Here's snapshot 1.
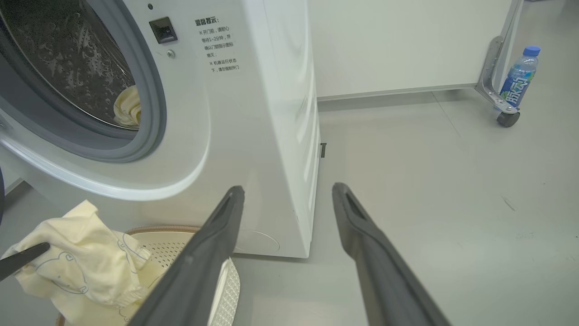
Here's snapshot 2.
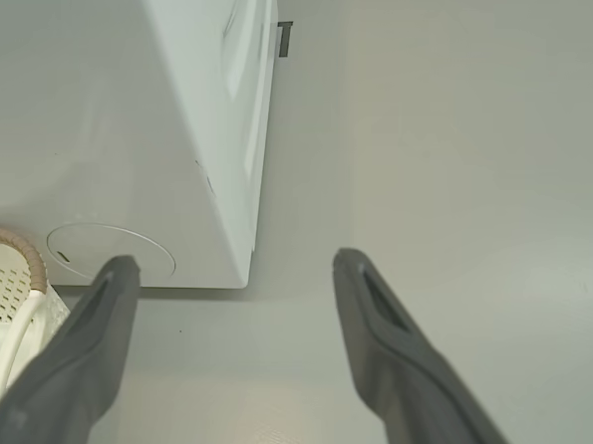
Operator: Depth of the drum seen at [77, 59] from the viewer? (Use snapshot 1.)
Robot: It's about 0.472 m away.
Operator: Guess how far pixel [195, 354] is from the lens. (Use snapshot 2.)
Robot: Looks like 0.443 m.
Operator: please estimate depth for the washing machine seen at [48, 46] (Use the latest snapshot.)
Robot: Somewhere near 0.226 m.
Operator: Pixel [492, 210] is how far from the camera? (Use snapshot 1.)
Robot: Maybe 0.523 m.
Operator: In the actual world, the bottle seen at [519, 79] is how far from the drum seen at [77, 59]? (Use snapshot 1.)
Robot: Close to 1.198 m.
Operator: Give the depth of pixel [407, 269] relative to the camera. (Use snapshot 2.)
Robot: Its depth is about 0.482 m.
